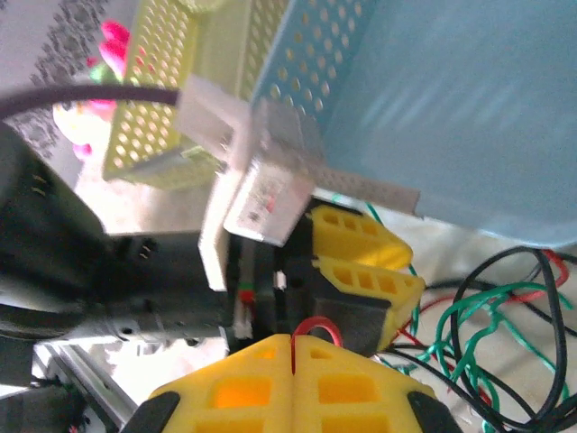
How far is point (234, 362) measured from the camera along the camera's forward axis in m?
0.075

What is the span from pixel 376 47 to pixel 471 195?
154 mm

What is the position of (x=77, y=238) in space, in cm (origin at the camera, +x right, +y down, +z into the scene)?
(-8.0, 0.7, 13.3)

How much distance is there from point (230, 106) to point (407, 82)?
0.651ft

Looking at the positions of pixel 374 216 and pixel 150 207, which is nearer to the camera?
pixel 374 216

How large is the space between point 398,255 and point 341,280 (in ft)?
0.161

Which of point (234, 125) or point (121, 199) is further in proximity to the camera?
point (121, 199)

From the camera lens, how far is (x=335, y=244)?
18.6cm

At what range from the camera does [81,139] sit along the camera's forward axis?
0.546 meters

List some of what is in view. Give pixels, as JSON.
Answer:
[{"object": "red cable", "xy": [313, 325]}]

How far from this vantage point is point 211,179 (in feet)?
1.274

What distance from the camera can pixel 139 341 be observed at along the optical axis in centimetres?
17.1

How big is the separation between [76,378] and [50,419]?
56 millimetres

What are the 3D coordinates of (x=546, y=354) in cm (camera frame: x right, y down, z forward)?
(13.6, 7.1, 18.5)

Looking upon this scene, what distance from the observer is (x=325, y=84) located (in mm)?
283

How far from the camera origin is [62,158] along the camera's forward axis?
0.662 m

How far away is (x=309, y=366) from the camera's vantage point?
2.88 inches

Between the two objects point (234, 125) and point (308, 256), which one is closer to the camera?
point (234, 125)
